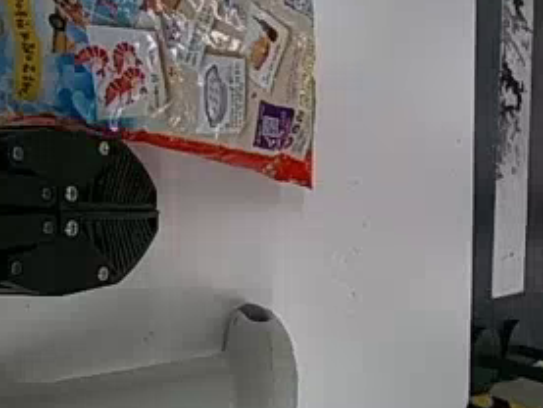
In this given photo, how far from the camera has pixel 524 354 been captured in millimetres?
2221

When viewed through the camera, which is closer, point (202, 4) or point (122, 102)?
point (122, 102)

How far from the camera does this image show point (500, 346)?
211.2cm

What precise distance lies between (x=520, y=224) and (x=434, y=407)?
2270mm

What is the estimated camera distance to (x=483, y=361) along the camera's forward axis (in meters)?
1.991

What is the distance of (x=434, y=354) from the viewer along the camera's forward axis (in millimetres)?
434

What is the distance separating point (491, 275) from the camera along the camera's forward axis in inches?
83.46

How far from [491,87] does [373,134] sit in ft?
6.805

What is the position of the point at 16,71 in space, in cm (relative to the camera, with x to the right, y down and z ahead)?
(-9.4, -4.9, 16.1)

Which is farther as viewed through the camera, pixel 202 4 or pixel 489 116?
pixel 489 116

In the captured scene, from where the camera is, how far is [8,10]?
15.9 centimetres

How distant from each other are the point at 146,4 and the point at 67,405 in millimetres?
175

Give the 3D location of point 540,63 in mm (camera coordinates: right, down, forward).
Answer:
(1616, -845, 2486)

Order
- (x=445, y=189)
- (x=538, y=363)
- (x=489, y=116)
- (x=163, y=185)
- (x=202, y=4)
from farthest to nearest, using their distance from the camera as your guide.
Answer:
1. (x=538, y=363)
2. (x=489, y=116)
3. (x=445, y=189)
4. (x=163, y=185)
5. (x=202, y=4)

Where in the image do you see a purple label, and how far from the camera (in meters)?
[273,128], 0.250 meters

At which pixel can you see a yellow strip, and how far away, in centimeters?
(22, 46), 16.1 centimeters

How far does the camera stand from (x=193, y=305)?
0.263 metres

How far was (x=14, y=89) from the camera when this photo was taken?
0.531 feet

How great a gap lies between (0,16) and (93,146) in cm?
5.5
